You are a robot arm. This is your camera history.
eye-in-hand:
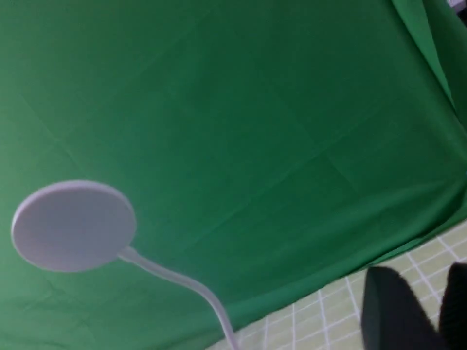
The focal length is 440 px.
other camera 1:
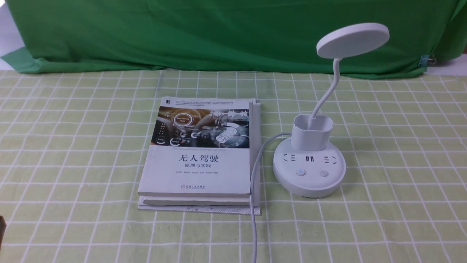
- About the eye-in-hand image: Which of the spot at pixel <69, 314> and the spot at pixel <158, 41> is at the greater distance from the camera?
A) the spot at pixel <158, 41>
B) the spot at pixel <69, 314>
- B
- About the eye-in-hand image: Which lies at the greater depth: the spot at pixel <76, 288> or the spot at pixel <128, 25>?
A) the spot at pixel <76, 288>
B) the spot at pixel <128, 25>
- A
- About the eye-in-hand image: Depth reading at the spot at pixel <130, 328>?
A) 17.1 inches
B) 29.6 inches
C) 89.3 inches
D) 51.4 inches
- B
